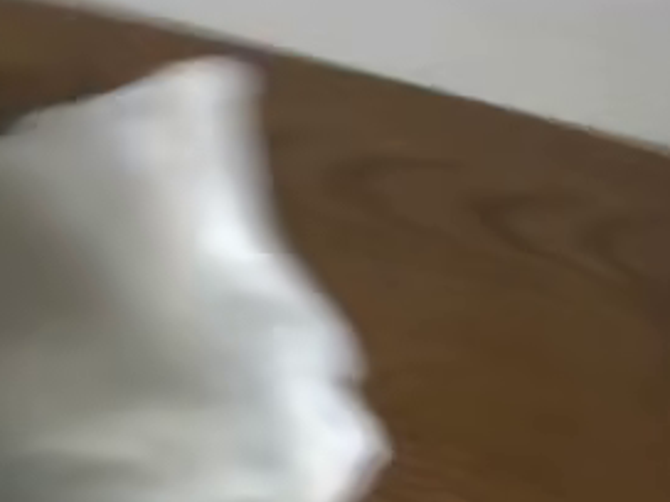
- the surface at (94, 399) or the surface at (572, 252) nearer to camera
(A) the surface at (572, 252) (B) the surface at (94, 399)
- B
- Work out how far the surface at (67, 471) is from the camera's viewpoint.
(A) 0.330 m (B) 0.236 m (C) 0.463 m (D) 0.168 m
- B
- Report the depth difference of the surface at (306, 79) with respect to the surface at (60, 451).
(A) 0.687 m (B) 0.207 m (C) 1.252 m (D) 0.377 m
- D
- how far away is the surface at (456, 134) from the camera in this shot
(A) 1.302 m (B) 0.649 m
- B
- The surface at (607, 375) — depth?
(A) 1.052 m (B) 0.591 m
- B
